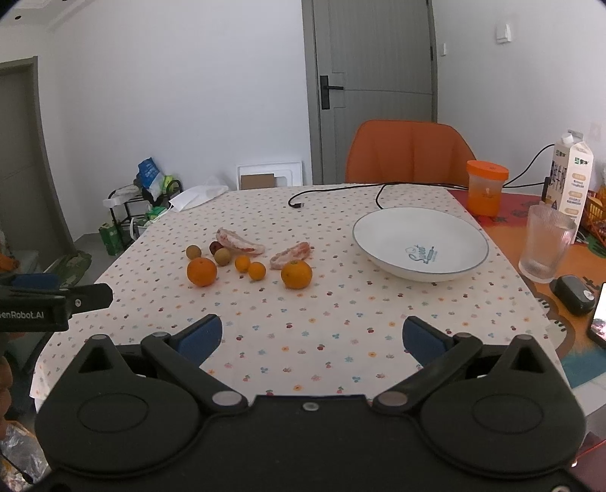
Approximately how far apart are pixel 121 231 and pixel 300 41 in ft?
6.422

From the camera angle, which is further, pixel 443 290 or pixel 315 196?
pixel 315 196

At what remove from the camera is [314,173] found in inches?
74.34

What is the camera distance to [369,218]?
446 mm

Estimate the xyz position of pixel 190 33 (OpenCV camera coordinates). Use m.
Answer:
(-0.829, -1.488, 1.383)

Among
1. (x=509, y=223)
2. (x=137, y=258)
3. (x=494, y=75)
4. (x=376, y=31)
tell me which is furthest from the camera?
(x=376, y=31)

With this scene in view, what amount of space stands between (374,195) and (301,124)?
1.315 meters

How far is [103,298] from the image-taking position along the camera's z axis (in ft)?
0.536

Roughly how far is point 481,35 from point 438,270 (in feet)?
4.393

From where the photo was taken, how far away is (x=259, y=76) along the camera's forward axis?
1.573m

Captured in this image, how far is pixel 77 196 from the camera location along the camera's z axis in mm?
1973

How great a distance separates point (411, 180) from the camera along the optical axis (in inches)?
35.42

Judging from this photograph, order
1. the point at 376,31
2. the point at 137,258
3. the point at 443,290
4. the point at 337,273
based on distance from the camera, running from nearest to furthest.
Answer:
the point at 443,290 → the point at 337,273 → the point at 137,258 → the point at 376,31

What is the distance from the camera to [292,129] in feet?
5.756

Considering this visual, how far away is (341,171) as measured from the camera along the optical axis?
1873 mm

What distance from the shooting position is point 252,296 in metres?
0.349

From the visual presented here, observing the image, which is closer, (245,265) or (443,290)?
(443,290)

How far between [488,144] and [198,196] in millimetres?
1273

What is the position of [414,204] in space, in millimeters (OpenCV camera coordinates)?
(226, -98, 585)

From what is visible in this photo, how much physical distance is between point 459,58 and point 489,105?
1.410 ft

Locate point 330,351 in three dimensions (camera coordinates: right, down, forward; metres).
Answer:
(0.019, 0.101, 0.268)

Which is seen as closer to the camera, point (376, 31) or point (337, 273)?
point (337, 273)

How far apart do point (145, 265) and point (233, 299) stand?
0.678 ft
